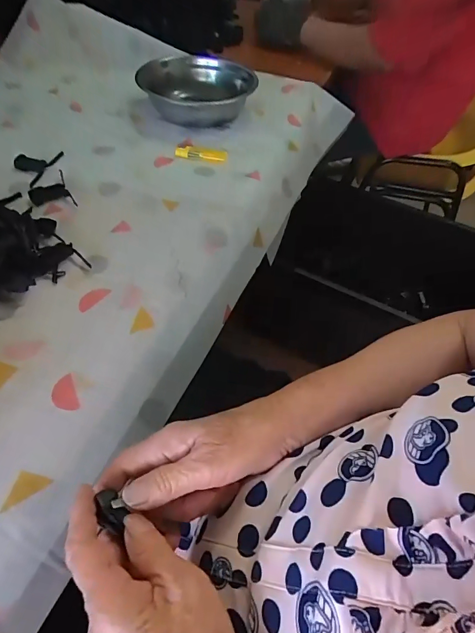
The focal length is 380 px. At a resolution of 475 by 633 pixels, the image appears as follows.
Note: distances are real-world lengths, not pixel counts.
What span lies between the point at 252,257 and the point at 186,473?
1.070ft

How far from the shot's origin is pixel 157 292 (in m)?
0.420

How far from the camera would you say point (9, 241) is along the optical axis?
1.318ft

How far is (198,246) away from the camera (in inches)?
18.64

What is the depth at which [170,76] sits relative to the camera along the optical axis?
685 mm

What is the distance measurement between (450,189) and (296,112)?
20.71 inches

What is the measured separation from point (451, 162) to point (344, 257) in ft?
1.195

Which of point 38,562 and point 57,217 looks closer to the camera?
point 38,562

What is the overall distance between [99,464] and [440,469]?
0.252 metres

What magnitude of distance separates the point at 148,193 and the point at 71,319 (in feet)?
0.731

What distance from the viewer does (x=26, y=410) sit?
324mm

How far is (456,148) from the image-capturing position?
108.3 cm

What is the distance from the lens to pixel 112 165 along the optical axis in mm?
564

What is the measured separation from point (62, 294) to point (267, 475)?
283mm

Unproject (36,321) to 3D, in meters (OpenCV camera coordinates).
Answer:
(-0.205, 0.005, 0.385)

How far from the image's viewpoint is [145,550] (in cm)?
22.8

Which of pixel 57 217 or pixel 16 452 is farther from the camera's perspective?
pixel 57 217

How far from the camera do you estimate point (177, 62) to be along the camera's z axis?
0.694m

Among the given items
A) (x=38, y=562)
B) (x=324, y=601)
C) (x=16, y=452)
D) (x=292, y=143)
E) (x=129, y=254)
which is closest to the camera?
(x=324, y=601)

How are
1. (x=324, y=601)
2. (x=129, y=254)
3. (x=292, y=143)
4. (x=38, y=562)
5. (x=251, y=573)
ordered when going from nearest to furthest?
(x=324, y=601) → (x=251, y=573) → (x=38, y=562) → (x=129, y=254) → (x=292, y=143)

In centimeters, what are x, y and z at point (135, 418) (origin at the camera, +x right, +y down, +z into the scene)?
(-9.2, 9.2, 34.0)

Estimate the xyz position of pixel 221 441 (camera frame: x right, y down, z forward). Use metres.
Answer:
(-0.011, 0.085, 0.258)

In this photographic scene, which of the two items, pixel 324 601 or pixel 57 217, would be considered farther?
pixel 57 217
